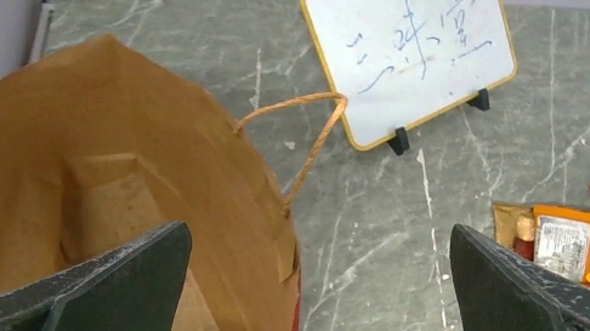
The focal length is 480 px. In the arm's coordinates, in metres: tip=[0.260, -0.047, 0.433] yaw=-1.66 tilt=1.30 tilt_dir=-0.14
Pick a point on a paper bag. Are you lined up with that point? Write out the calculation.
Paper bag: at (91, 147)
Going straight down, the gripper lands at: (293, 314)
Gap right in the image ≈ -0.207 m
Gap up in the image ≈ 0.185 m
Image right, in the arm's axes = (cos(yaw), sin(yaw)) = (cos(-1.66), sin(-1.66)) = (-0.089, -0.996)
Image up, in the arm's axes = (-sin(yaw), cos(yaw)) = (0.996, -0.089)
Move = gap right × image right + gap up × image up = -0.207 × (-0.089, -0.996) + 0.185 × (0.996, -0.089) = (0.203, 0.190) m
Goal = tip + move = (0.260, -0.047) + (0.203, 0.190) = (0.463, 0.143) m
Distance to move = √(0.203² + 0.190²) = 0.278 m
Lined up (within 0.02 m)? 0.278 ≥ 0.02, so no
